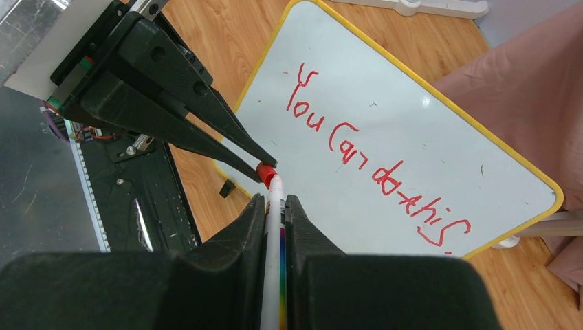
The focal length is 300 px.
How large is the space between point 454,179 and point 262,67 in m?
0.25

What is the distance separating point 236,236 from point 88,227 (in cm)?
44.8

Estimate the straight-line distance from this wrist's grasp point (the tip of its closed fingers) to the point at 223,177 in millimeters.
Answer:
350

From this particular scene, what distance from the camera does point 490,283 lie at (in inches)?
20.04

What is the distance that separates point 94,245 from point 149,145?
16.8cm

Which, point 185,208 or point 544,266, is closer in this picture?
point 185,208

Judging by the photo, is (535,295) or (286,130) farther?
(535,295)

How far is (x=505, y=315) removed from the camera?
498 mm

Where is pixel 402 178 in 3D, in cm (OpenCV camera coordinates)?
(13.4, 1.8, 34.7)

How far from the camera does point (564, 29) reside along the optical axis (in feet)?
1.00

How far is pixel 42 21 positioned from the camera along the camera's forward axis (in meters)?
0.09

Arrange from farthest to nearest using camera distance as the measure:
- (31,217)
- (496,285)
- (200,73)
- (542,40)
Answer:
(496,285) → (31,217) → (542,40) → (200,73)

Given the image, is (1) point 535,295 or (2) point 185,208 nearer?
(2) point 185,208

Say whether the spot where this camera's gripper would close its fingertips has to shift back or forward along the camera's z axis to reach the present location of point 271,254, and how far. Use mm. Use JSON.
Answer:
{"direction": "back", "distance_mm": 45}

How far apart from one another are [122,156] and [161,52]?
0.38m

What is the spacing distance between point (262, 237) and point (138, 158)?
0.42 metres

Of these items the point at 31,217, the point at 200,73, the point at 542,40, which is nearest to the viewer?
the point at 200,73

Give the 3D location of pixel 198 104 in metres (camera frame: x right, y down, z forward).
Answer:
(-0.053, -0.034, 0.172)

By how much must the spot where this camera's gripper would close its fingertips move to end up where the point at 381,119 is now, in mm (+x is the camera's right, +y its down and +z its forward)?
(108, -68, 177)

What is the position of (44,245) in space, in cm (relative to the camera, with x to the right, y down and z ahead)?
(-35.0, 11.7, 41.9)

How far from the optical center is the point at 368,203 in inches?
14.95

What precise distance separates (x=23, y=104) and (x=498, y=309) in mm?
852

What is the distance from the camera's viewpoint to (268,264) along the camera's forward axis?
101mm

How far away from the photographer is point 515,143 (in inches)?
18.84

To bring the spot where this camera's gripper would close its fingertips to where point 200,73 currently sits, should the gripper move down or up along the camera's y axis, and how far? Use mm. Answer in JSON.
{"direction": "up", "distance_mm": 82}

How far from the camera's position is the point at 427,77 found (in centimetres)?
60.6

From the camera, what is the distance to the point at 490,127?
47.3 cm
